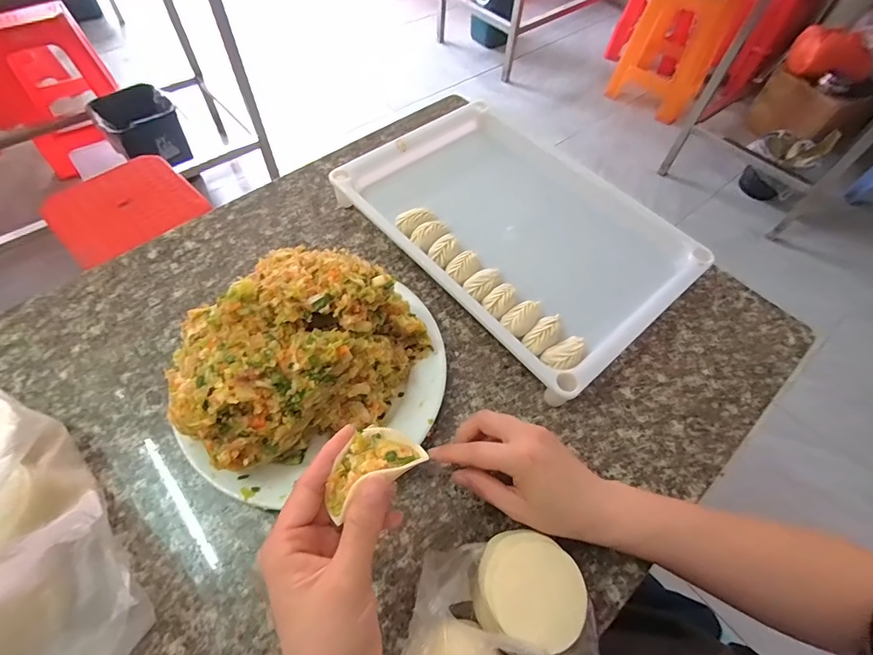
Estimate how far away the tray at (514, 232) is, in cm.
51.3
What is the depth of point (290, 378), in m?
0.308
